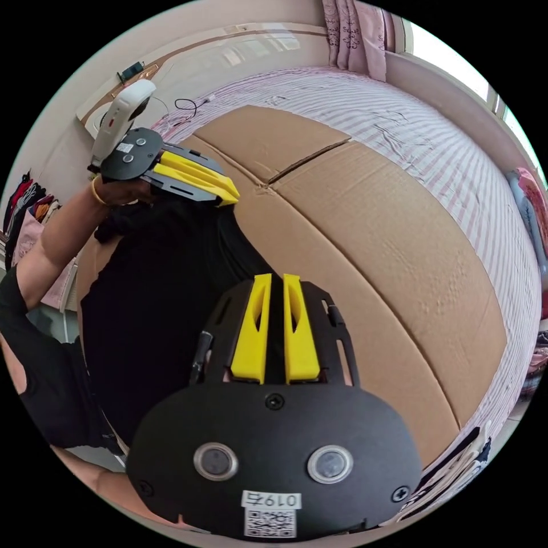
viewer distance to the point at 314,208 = 246 mm.
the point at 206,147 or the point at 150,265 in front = The point at 150,265.
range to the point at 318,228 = 236 mm.
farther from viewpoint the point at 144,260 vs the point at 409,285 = The point at 144,260.
